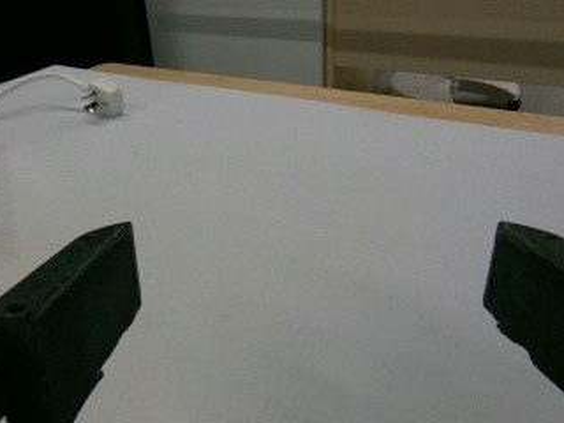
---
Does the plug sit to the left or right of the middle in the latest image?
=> left
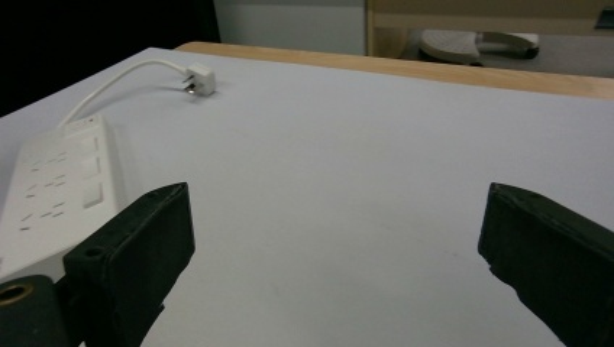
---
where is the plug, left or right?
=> left
